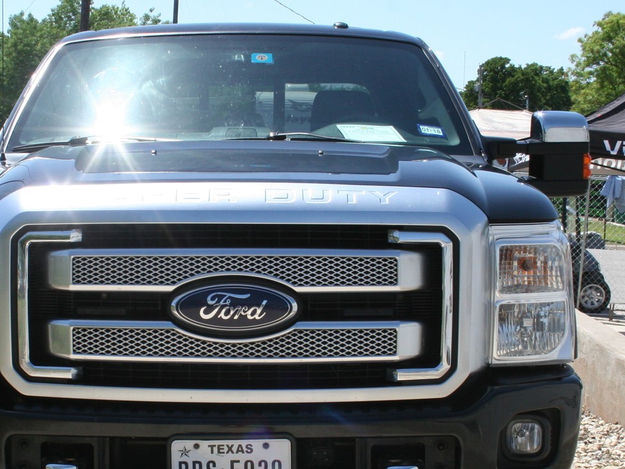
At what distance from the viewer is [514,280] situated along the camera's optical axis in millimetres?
2910

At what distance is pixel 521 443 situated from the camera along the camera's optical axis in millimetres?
2860

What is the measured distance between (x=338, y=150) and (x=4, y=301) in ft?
4.28

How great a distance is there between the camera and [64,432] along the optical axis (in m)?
2.64

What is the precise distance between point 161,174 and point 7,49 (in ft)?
230

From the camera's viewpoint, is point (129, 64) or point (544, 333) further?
point (129, 64)

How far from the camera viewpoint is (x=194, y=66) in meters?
4.13

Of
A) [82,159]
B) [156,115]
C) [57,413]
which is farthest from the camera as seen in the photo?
[156,115]

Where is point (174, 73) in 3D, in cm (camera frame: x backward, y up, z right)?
(-407, 64, -55)

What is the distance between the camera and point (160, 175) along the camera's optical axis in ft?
9.51

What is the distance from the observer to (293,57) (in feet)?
14.0

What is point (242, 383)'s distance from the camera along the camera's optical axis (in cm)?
276

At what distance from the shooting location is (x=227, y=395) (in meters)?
2.73

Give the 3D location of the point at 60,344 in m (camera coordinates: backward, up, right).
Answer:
(-2.70, -0.30, -0.68)

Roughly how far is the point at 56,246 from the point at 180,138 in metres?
1.13

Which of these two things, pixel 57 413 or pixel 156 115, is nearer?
pixel 57 413

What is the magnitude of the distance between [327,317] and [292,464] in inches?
16.1

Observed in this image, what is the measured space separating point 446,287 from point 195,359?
0.71 metres

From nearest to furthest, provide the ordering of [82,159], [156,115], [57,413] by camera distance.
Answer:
1. [57,413]
2. [82,159]
3. [156,115]

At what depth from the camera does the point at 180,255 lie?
8.88ft

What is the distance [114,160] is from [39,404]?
2.83 ft

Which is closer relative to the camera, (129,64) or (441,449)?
(441,449)

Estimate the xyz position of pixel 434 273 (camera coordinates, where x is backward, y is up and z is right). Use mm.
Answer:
(-2820, -108, 329)
